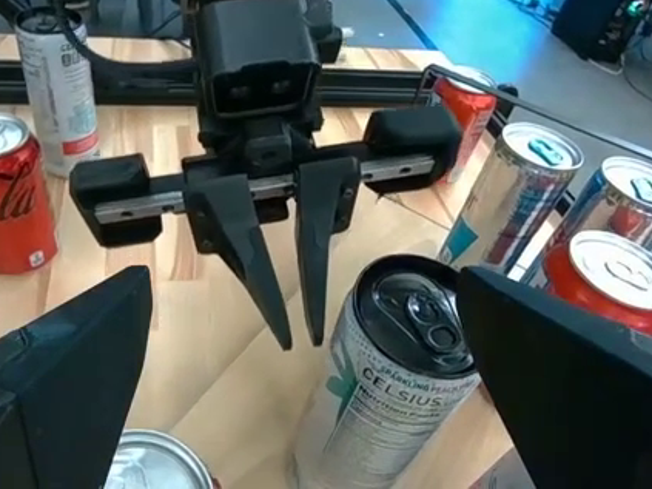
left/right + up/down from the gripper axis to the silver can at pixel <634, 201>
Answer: right: 8 inches, down: 2 inches
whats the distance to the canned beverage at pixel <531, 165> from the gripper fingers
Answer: 10 inches
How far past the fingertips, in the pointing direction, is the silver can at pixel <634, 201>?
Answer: 7 inches
